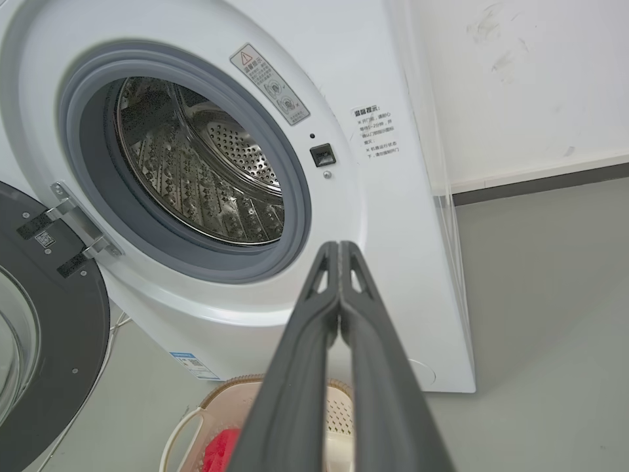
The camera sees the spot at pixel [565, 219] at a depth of 0.739 metres.
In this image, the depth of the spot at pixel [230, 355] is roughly 0.647 metres.
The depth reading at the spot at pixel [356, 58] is 0.250 metres.
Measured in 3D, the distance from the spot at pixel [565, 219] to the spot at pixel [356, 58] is 0.765 metres.
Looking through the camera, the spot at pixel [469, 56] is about 0.711 metres away.
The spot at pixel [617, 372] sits 0.463 metres from the camera.
